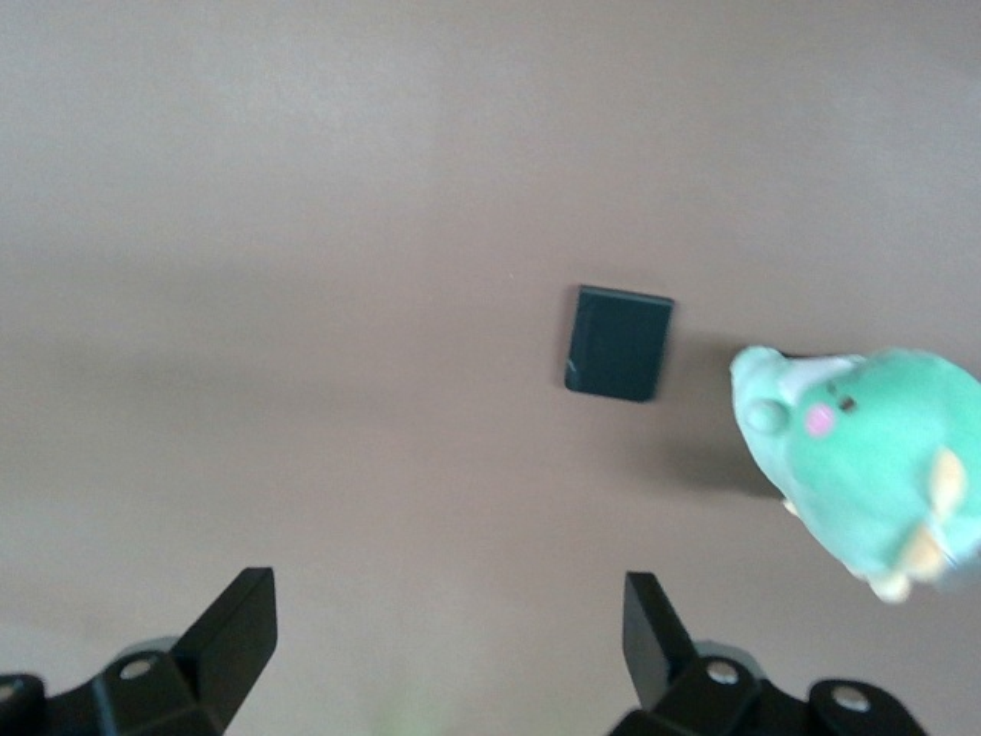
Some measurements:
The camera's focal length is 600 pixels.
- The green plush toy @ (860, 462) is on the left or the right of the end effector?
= right
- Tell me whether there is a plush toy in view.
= Yes, there is a plush toy in view.
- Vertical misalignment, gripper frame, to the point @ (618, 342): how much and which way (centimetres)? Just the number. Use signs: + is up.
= 4.6
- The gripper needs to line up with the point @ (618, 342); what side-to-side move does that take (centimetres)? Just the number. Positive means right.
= 11.1
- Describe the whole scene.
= A dark, flat rectangular object lies on a plain greyish-beige surface, with a mint-green plush toy to its right, partly cut off by the edge of the photo. Two black gripper fingers show at the bottom of the view.
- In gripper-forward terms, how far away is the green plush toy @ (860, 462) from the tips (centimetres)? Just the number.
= 13.1
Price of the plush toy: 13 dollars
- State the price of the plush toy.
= The plush toy costs 13 dollars.
